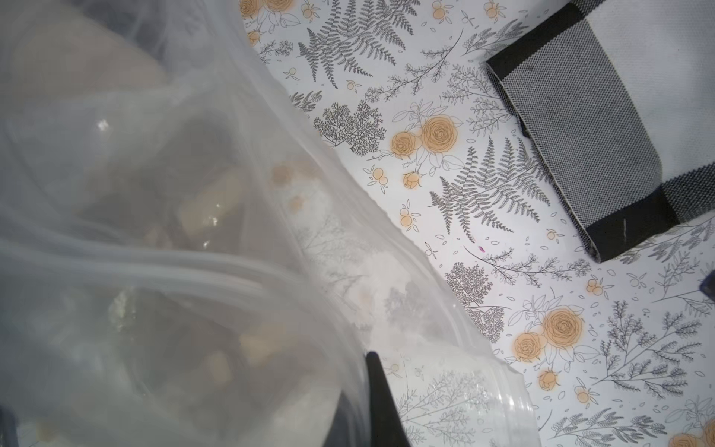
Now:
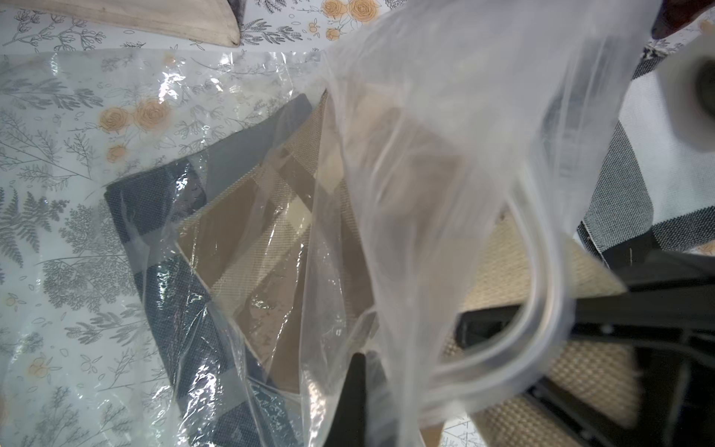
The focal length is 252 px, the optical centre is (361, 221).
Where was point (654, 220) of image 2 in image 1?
[663, 177]
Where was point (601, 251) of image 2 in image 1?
[585, 227]
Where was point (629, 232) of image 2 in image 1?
[625, 198]
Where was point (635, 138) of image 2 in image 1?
[628, 72]
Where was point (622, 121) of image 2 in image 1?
[609, 52]
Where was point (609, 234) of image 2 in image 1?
[597, 203]
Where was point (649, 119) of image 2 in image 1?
[650, 40]
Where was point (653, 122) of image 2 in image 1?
[656, 43]
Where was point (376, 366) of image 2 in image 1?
moved
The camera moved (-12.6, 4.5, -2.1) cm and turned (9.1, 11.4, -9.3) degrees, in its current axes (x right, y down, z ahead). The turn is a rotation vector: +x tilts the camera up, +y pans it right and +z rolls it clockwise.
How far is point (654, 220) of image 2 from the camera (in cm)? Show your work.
In image 1: (663, 177)
Lens distortion: small
Corrected for the turn = (663, 177) rotated by (-9.1, -11.4, 9.3) degrees = (563, 258)
Shift in x = 563 - 654 = -91 px
Pixels from centre = 563 - 361 = 202 px
Depth = (focal length * move right - pixels from centre * move ahead) / shift = (252 * (-12.6) - 202 * (-2.1)) / (-91) = (-3175.2 - (-424.2)) / (-91) = -2751 / (-91) = 30.2 cm
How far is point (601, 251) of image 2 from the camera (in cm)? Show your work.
In image 1: (585, 227)
Lens distortion: small
Corrected for the turn = (585, 227) rotated by (-9.1, -11.4, 9.3) degrees = (506, 292)
Shift in x = 506 - 601 = -95 px
Pixels from centre = 506 - 361 = 145 px
Depth = (focal length * move right - pixels from centre * move ahead) / shift = (252 * (-12.6) - 145 * (-2.1)) / (-95) = (-3175.2 - (-304.5)) / (-95) = -2870.7 / (-95) = 30.2 cm
